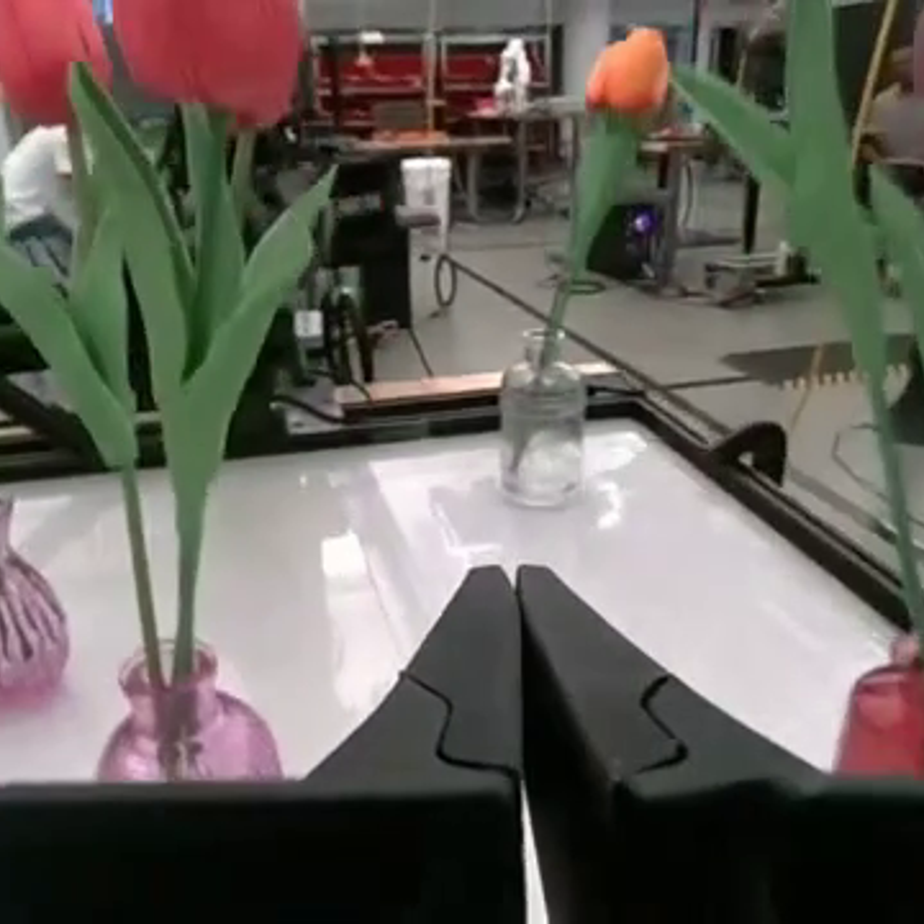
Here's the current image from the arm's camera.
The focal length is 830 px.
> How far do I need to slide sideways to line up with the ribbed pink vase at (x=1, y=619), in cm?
23.7cm left
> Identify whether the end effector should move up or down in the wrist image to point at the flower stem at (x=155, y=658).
down
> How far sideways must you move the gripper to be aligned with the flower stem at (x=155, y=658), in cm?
10.0cm left
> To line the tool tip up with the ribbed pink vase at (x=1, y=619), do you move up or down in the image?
down
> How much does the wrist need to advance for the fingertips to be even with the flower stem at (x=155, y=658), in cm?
13.1cm
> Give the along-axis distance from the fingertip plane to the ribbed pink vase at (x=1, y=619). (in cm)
27.8cm
